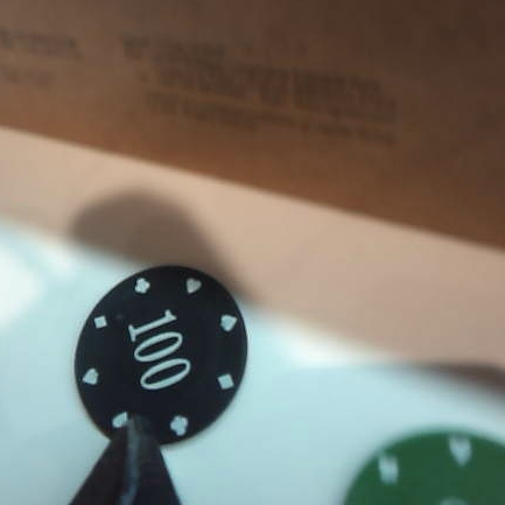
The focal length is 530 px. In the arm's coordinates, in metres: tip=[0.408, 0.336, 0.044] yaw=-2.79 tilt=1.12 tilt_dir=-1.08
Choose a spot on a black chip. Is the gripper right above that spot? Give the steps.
Black chip: at (161, 353)
Where the gripper would land: (154, 440)
Gap right in the image ≈ 0.001 m
Gap up in the image ≈ 0.017 m
Image right, in the arm's axes = (cos(yaw), sin(yaw)) = (cos(-2.79), sin(-2.79)) = (-0.939, -0.344)
Image up, in the arm's axes = (-sin(yaw), cos(yaw)) = (0.344, -0.939)
Move = gap right · image right + gap up · image up = 0.001 · (-0.939, -0.344) + 0.017 · (0.344, -0.939) = (0.005, -0.016) m
Goal = tip + move = (0.408, 0.336) + (0.005, -0.016) = (0.413, 0.320) m
Length of the move = √(0.005² + (-0.016)²) = 0.017 m
Lined up (within 0.02 m)? 0.017 < 0.02, so yes
